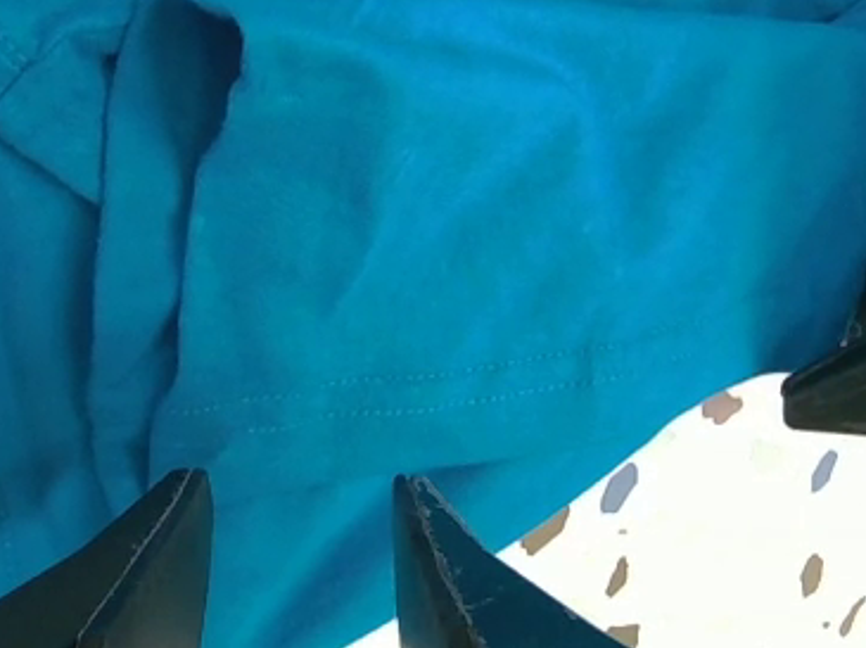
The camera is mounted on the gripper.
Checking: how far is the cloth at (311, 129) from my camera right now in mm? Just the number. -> 154
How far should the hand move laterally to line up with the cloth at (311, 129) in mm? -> 2 right
